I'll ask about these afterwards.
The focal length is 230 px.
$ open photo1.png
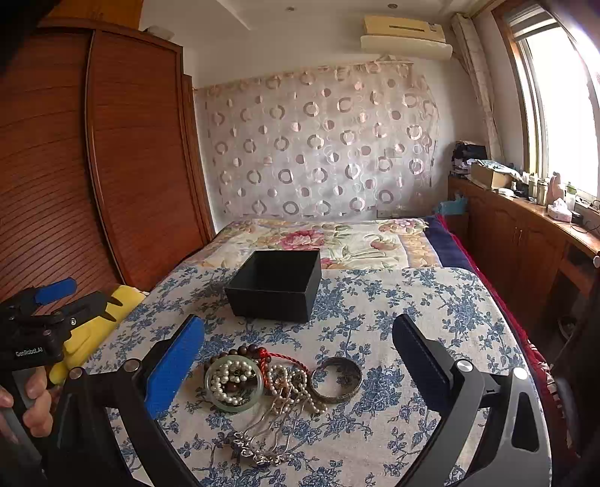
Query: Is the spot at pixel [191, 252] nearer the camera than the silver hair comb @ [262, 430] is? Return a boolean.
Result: False
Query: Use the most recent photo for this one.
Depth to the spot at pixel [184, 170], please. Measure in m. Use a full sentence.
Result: Looking through the camera, the spot at pixel [184, 170] is about 1.25m away.
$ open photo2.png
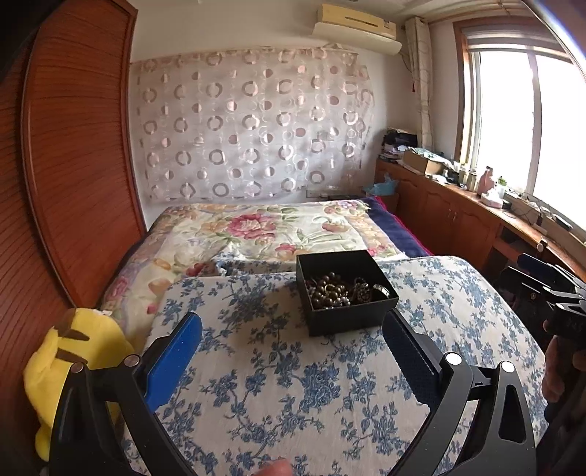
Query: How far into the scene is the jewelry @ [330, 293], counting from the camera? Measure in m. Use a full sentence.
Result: The scene depth at the jewelry @ [330, 293] is 0.32m.
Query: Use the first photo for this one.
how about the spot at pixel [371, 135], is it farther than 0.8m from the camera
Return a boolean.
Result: True
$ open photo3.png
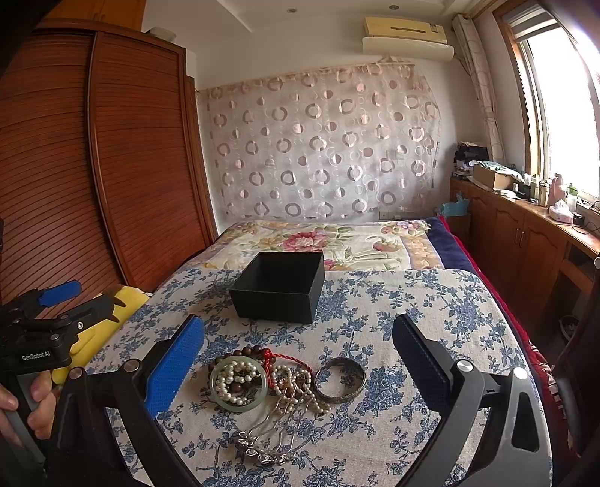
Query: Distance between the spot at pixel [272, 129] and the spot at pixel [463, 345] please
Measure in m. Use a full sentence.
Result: The direct distance between the spot at pixel [272, 129] and the spot at pixel [463, 345] works out to 2.24m.
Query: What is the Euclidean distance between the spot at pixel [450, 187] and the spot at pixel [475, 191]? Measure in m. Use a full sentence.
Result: Measured in 3D, the distance from the spot at pixel [450, 187] to the spot at pixel [475, 191] is 0.48m.
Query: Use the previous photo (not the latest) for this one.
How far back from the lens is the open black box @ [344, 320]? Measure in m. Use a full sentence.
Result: Seen from the camera, the open black box @ [344, 320] lies at a depth of 0.29m.
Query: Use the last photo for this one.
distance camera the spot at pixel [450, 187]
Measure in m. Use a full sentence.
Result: From where the picture was taken, the spot at pixel [450, 187] is about 1.85m away.
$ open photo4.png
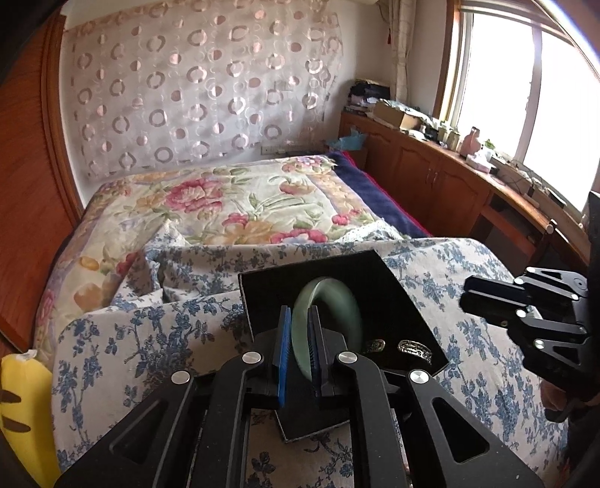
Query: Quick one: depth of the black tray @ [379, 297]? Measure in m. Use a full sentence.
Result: The distance from the camera to the black tray @ [379, 297] is 0.20m.
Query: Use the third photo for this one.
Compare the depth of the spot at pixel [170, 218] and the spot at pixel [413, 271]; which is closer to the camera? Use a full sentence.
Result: From the camera's viewpoint, the closer of the spot at pixel [170, 218] and the spot at pixel [413, 271] is the spot at pixel [413, 271].
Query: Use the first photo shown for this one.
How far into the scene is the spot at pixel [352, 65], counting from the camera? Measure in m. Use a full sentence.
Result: The camera sees the spot at pixel [352, 65] at a depth of 1.56m.
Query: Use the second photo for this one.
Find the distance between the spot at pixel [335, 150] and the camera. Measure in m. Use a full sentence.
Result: The camera is separated from the spot at pixel [335, 150] by 2.03m.
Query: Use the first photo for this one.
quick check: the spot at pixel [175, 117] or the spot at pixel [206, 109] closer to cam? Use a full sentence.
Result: Checking the spot at pixel [175, 117] against the spot at pixel [206, 109], the one with less depth is the spot at pixel [175, 117].
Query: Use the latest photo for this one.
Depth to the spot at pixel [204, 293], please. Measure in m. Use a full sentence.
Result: Relative to the camera, the spot at pixel [204, 293] sits at a depth of 0.46m.
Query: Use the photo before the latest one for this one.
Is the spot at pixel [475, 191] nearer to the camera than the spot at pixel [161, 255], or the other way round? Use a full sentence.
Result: Between the spot at pixel [475, 191] and the spot at pixel [161, 255], the nearer to the camera turns out to be the spot at pixel [161, 255].
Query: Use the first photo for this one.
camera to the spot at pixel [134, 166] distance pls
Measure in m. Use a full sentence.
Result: The distance from the camera to the spot at pixel [134, 166] is 0.85m.
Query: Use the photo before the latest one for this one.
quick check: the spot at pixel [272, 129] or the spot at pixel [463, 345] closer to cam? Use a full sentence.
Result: Out of the spot at pixel [272, 129] and the spot at pixel [463, 345], closest to the camera is the spot at pixel [463, 345].
